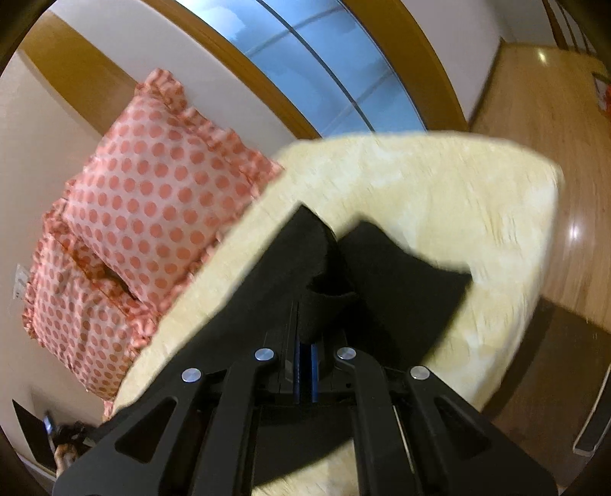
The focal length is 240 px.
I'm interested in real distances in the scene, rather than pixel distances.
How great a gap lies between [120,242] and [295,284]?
15.22 inches

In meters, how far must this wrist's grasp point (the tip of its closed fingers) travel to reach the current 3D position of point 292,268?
0.093

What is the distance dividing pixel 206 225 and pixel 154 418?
390 mm

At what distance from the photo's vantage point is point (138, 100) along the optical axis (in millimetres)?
332

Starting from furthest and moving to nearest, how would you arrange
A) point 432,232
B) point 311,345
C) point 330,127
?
point 330,127
point 432,232
point 311,345

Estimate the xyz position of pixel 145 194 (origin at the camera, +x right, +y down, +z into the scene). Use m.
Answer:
(-0.291, -0.098, 0.352)

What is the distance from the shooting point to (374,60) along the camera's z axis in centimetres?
95.3

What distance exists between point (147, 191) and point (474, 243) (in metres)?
0.469

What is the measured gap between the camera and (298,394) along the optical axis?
2.55 inches

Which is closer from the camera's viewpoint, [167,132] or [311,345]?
[311,345]

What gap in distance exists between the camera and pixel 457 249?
0.126 m

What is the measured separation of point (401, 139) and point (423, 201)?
108 millimetres

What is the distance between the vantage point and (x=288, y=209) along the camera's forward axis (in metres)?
0.309

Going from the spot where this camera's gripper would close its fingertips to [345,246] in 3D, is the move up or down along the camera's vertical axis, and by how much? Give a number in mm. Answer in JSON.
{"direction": "up", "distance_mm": 37}

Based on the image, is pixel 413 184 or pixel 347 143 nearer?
pixel 413 184

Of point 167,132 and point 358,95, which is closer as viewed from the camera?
point 167,132

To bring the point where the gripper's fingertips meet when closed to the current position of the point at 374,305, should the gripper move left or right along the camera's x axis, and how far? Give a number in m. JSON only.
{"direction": "right", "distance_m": 0.044}

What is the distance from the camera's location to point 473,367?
0.272 feet

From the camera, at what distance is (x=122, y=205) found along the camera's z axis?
342 millimetres

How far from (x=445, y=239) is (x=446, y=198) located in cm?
3.8

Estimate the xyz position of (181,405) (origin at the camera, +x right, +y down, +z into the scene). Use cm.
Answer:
(-3.6, 4.7, 5.0)

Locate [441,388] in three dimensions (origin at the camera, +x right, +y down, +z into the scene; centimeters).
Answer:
(4.4, 4.6, 5.6)

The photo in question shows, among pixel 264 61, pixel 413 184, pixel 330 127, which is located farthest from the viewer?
pixel 330 127

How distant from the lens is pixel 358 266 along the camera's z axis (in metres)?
0.173

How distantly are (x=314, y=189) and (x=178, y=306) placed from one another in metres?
0.319

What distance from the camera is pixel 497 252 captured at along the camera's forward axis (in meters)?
0.105

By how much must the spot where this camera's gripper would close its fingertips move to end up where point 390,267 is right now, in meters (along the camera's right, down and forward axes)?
(0.059, -0.022, 0.025)
